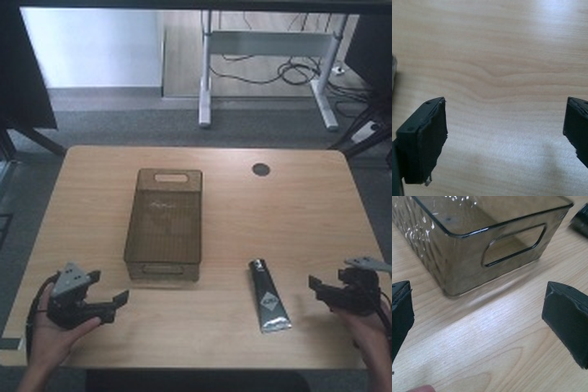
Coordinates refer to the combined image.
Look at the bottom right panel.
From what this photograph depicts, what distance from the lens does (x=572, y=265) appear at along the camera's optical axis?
0.859 feet

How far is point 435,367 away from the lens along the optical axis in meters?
0.14

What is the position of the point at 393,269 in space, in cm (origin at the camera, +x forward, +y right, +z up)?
(18.7, -10.7, 2.7)

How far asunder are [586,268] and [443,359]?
230mm

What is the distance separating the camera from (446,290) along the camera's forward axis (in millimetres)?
173

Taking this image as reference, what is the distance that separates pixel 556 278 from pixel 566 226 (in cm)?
14.5

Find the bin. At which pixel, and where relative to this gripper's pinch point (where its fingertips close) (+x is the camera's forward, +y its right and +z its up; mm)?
(474, 241), offset (28, -3, 36)

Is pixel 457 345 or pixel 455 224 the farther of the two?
pixel 455 224

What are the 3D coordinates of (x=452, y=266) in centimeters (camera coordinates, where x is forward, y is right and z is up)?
(14.7, -3.1, 2.3)

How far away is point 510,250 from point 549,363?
0.505ft

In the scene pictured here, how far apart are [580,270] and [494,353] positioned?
7.01 inches

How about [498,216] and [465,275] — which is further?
[498,216]

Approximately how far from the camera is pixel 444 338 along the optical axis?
154 millimetres

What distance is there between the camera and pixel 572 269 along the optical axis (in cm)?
25.8

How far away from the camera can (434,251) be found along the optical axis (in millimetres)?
156

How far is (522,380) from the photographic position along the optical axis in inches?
5.87

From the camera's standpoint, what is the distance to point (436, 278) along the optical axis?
181 millimetres

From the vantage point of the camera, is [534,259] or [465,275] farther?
[534,259]
